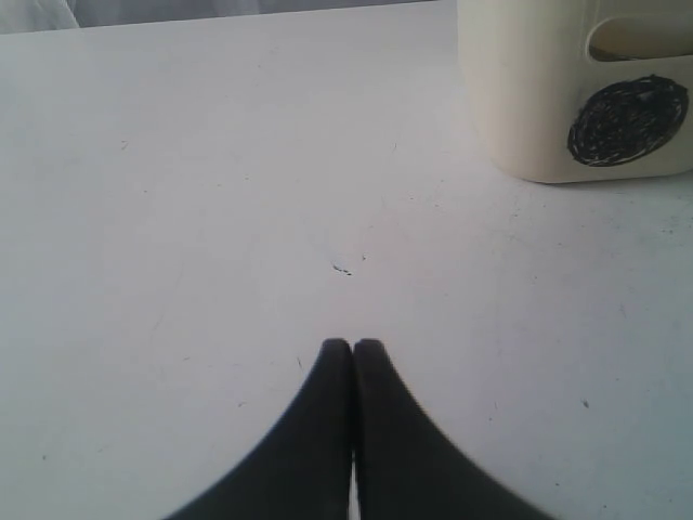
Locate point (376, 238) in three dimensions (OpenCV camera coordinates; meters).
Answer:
(0.020, 0.002, 0.354)

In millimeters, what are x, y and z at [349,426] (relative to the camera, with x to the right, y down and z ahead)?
(1, 32, 90)

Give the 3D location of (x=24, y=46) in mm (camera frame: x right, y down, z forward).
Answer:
(-402, -237, 673)

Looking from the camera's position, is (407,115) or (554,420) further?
(407,115)

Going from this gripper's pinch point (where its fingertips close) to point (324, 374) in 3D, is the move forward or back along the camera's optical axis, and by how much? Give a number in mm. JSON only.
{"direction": "back", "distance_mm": 22}

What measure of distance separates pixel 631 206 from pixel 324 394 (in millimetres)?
331

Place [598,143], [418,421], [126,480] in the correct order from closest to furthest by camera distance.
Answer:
[418,421], [126,480], [598,143]

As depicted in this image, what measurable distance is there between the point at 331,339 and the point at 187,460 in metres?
0.092

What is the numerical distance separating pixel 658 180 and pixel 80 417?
38.7 centimetres

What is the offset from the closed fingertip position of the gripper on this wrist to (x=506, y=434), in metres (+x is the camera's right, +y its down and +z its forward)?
(0.072, 0.060, 0.128)

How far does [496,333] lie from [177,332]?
0.592 feet

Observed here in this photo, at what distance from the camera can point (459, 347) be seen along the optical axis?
0.935 ft

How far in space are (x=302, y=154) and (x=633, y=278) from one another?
0.836ft

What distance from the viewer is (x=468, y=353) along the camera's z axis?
28.2 cm

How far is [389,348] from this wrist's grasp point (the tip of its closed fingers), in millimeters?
173

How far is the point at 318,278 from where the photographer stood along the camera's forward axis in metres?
0.331

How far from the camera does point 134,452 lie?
0.257 metres

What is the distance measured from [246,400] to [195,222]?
15.6cm

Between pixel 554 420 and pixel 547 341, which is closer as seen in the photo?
pixel 554 420

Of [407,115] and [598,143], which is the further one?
[407,115]

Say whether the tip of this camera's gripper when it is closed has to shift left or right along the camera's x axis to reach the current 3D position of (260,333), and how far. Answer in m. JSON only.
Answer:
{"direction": "left", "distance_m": 0.050}

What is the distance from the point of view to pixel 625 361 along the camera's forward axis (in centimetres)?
27.1

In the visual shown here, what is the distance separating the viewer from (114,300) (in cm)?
33.4

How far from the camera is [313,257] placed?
1.136 feet

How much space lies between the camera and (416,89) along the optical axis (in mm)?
496

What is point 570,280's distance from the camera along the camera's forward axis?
0.314 metres

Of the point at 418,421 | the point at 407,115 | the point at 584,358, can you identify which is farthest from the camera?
the point at 407,115
